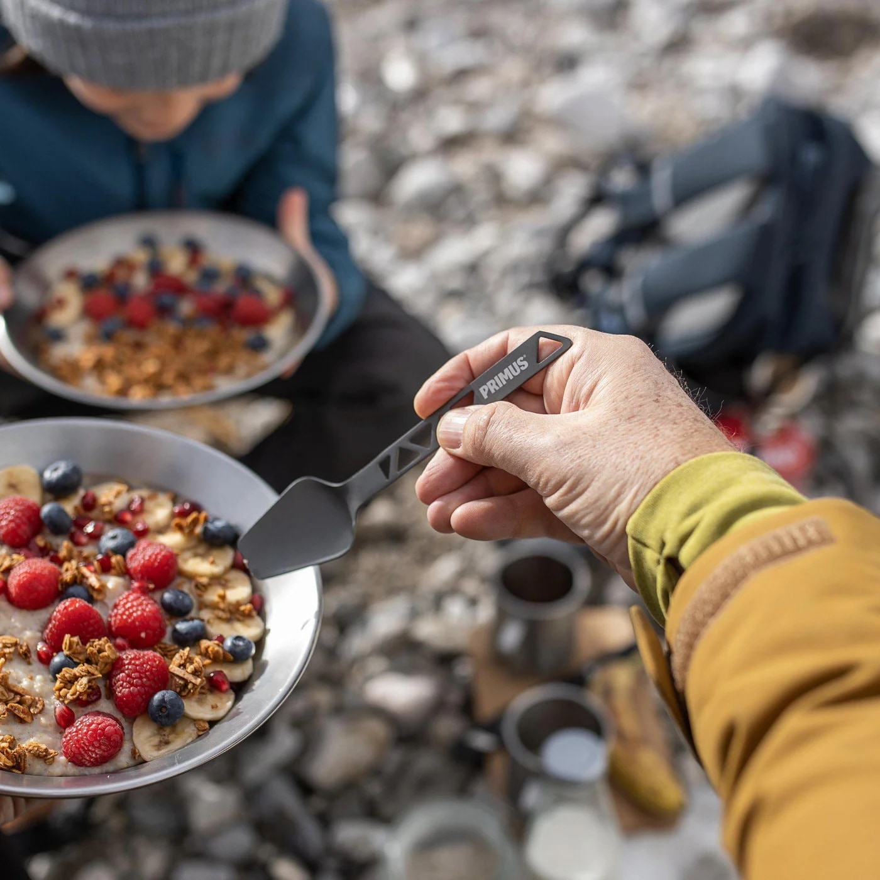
Input: What distance separates the banana slice seen at 161,737 from the camera?
A: 63 centimetres
B: 94 centimetres
Output: A
Input: distance camera the metal cup seen at 539,606
A: 34 centimetres
B: 98 centimetres
C: 58 centimetres
D: 20 centimetres
Output: B
Input: Distance of the raspberry seen at 136,680 from the lens?
A: 63 centimetres
B: 40 centimetres
Output: A
Input: How far is the black spatula seen at 339,505 to the metal cup seen at 539,606?
A: 34 centimetres
B: 17 centimetres
Output: A
Input: Looking at this photo, what's the depth of the black spatula?
A: 123 centimetres
B: 67 centimetres
Output: B
Input: Depth difference? the surface at 442,701 vs. the surface at 535,432.
A: 62 centimetres
B: 44 centimetres
C: 31 centimetres
D: 88 centimetres
Output: B
